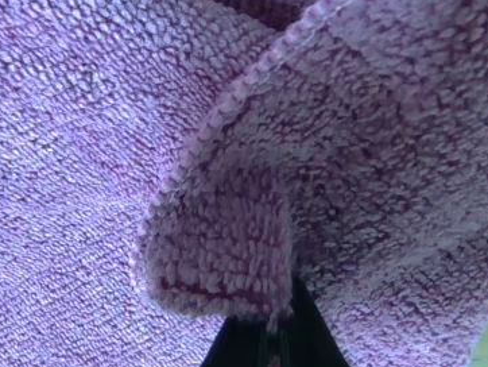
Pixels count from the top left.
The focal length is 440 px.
[request] Give me the side offset to the cloth at (231, 235), measured from the fingertips.
[reply] 7 mm left
[request] For alignment with the cloth at (231, 235), how much vertical motion in the tool frame does the gripper need?
Options: 21 mm up | 21 mm down
[reply] 21 mm up
[request] What distance is the cloth at (231, 235) from the camera at?
Options: 85 mm | 130 mm
[reply] 85 mm
